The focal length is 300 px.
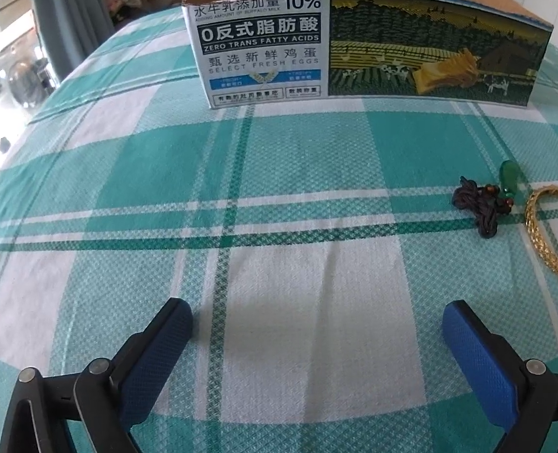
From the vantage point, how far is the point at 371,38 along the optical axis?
15.5cm

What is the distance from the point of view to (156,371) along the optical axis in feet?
0.273

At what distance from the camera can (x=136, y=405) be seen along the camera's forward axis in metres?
0.067

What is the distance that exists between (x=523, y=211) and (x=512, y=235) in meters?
0.023

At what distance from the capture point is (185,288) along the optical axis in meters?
0.124

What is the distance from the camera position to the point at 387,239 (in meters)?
0.127

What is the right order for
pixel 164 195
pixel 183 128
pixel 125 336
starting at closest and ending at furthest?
pixel 125 336, pixel 164 195, pixel 183 128

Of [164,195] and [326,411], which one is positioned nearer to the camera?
[326,411]

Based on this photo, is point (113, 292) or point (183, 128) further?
point (183, 128)

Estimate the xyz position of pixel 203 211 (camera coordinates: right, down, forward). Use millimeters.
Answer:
(-38, -7, 147)

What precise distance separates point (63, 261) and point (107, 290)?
4.3 cm

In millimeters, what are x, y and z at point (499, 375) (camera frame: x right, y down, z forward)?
(58, 41, 57)

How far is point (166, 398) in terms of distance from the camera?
97mm

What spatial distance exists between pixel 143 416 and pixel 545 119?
1.086ft

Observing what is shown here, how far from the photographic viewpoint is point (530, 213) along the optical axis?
0.118 metres

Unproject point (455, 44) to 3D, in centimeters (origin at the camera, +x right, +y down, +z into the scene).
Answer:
(11.6, -12.5, 14.8)

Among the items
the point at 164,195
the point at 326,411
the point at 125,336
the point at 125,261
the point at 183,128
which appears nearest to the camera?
the point at 326,411

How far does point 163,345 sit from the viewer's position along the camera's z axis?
0.296ft

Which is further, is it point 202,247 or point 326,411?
point 202,247

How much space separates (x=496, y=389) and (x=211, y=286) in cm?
11.2

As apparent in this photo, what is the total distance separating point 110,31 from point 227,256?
187.1 centimetres

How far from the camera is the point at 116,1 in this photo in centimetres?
132.2

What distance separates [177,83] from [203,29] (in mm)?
94
